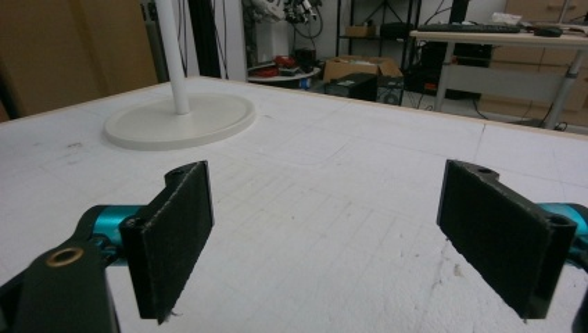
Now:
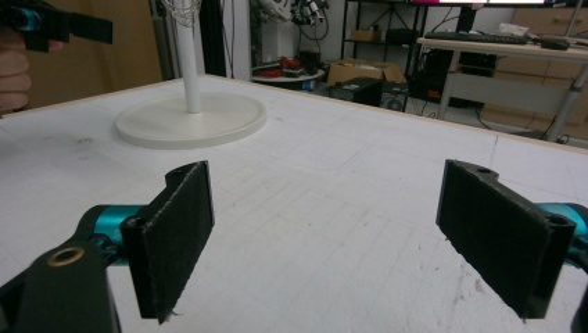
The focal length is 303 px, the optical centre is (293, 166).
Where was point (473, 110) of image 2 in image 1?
[470, 101]
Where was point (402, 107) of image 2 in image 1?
[399, 101]
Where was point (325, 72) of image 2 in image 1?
[320, 70]
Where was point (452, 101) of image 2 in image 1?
[449, 93]
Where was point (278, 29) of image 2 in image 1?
[272, 29]
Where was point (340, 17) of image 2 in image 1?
[333, 13]
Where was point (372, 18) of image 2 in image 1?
[366, 13]
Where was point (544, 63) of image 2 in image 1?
[539, 51]
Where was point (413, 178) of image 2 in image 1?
[399, 168]
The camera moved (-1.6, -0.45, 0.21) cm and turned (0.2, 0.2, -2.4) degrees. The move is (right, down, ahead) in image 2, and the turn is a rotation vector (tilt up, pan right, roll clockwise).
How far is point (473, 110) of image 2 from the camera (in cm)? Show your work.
In image 1: (470, 101)
Lens distortion: small
With the camera's turn undone = (470, 101) rotated by (-0.2, -0.2, 2.4) degrees = (471, 110)
Parallax in x = 471 - 473 = -2 px, too small to triangulate
Depth by eye ≈ 260.5 cm
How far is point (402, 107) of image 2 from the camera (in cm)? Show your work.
In image 1: (399, 101)
Lens distortion: small
With the camera's turn undone = (399, 101) rotated by (-0.2, -0.2, 2.4) degrees = (400, 107)
Parallax in x = 400 - 402 = -2 px, too small to triangulate
Depth by eye ≈ 182.2 cm
